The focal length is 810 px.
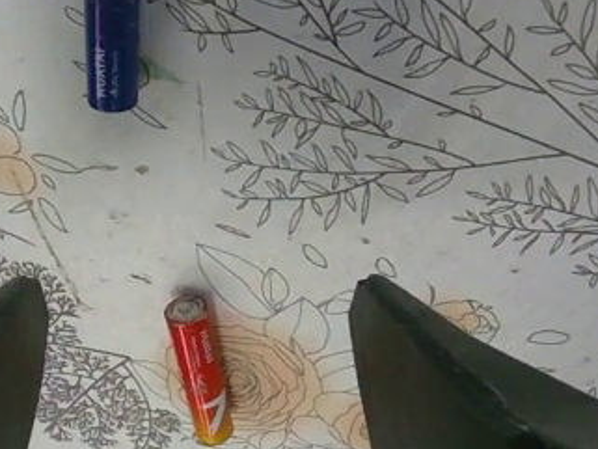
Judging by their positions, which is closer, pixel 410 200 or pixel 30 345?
pixel 30 345

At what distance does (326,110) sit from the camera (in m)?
0.16

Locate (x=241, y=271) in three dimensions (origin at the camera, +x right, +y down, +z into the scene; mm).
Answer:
(-14, 11, 186)

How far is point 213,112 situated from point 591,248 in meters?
0.08

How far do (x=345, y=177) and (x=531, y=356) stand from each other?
62mm

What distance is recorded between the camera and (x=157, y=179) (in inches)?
6.83

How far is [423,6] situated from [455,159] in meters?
0.03

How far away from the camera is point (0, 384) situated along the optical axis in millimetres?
114

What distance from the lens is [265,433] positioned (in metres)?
0.22

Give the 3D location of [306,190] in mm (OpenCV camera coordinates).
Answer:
(1, -7, 171)

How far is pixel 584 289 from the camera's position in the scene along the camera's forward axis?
177 millimetres

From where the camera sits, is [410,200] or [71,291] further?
[71,291]

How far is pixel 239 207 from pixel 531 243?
2.39 inches

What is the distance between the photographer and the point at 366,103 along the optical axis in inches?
6.16

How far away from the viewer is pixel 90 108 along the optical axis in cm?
16.4

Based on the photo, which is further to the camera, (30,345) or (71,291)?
(71,291)

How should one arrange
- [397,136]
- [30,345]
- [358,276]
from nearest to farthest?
[30,345], [397,136], [358,276]

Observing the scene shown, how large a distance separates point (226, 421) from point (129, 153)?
0.08 meters

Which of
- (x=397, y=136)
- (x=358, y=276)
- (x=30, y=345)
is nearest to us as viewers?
(x=30, y=345)

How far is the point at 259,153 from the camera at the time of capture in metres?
0.17

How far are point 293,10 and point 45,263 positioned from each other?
0.09m

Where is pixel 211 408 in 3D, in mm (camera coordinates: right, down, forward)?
(-22, 46, 201)

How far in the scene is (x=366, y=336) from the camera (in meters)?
0.14
